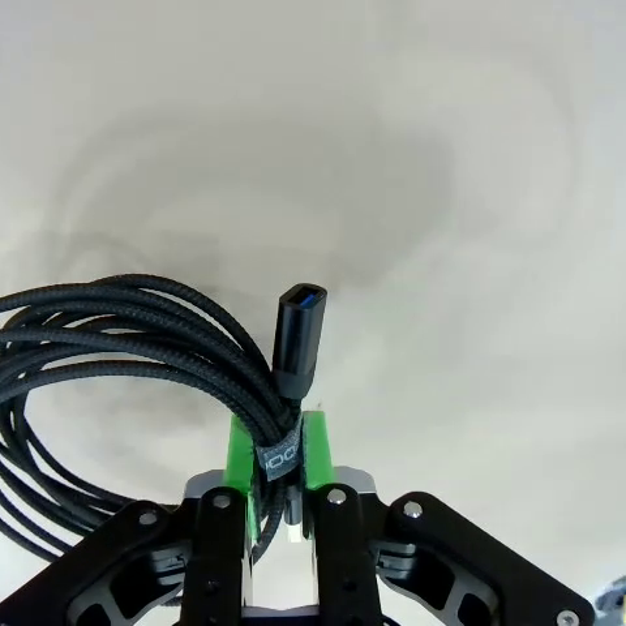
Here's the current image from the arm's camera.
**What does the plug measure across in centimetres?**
1.2 cm

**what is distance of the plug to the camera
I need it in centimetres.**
12.6 cm

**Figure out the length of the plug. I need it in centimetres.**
3.3 cm

